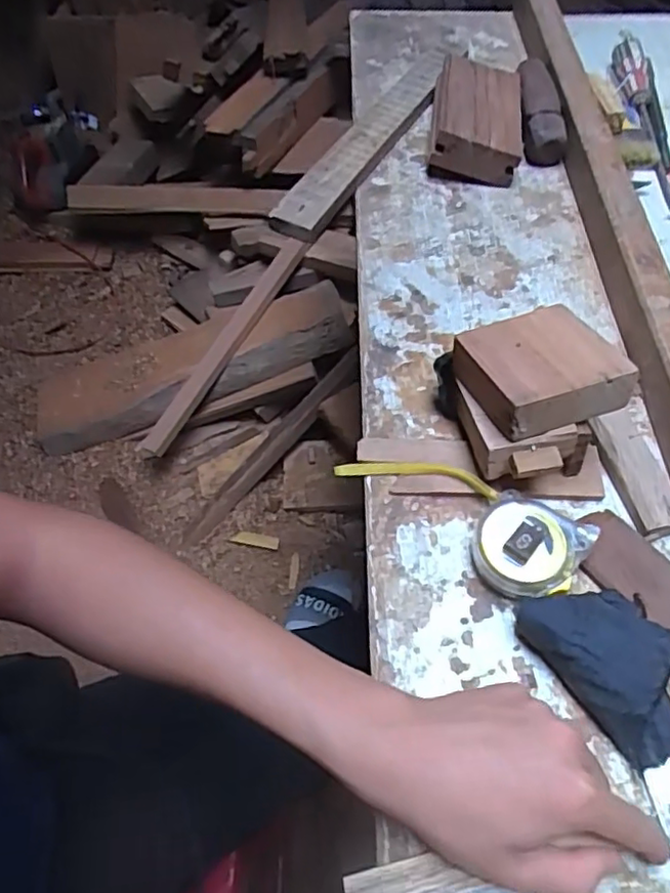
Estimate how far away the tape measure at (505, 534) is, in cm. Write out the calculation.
Opposite edges: (335, 466), (574, 575)
True size ≈ 18.7 cm
Size in the image = √((574 − 335)² + (575 − 466)²) = 263 px
Focal length ≈ 640 px
Depth = focal length × true size ÷ size in the image = 640 × 18.7 ÷ 263 = 45.5 cm
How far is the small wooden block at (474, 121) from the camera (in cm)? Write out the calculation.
Opposite edges: (472, 60), (472, 183)
True size ≈ 13.6 cm
Size in the image = 183 − 60 = 123 px
Depth = focal length × true size ÷ size in the image = 640 × 13.6 ÷ 123 = 70.8 cm
